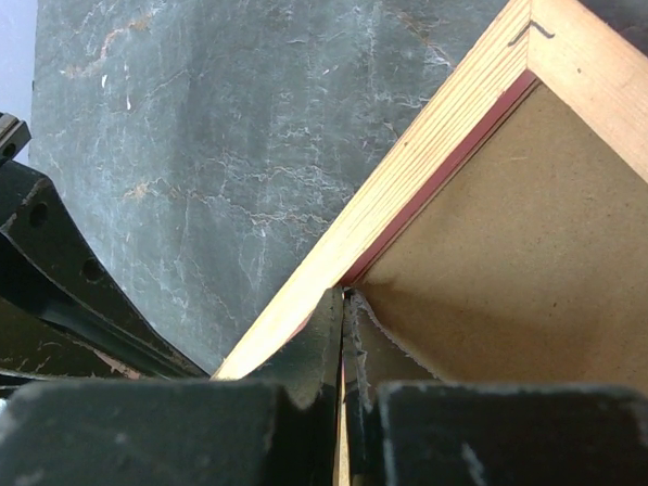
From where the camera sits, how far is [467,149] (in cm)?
12.0

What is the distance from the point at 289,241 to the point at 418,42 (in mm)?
90

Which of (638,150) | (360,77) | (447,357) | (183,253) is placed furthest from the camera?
(183,253)

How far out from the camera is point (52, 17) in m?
0.409

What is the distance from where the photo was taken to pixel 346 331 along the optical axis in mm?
104

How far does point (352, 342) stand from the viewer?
97mm

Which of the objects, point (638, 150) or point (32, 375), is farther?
point (32, 375)

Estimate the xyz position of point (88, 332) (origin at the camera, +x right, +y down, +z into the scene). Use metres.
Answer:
(-0.083, 0.032, 0.170)

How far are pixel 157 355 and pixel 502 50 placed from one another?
161mm

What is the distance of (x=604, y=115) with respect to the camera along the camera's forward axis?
92mm

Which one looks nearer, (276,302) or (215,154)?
(276,302)

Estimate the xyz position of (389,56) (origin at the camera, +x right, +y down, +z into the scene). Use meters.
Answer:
(0.021, -0.061, 0.152)

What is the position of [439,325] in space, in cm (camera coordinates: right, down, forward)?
(3.3, 2.4, 13.4)

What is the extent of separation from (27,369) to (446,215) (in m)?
0.137

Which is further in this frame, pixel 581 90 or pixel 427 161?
pixel 427 161

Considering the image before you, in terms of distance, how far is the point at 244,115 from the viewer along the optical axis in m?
0.212

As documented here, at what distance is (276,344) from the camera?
0.174 m

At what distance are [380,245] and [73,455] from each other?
117mm

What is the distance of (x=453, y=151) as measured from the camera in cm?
11.9

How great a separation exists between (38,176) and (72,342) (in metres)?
0.057

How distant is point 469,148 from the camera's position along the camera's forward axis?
0.119 m

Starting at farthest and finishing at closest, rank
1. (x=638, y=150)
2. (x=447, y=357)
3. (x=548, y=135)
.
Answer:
(x=447, y=357) → (x=548, y=135) → (x=638, y=150)

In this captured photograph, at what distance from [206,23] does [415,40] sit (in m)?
0.130
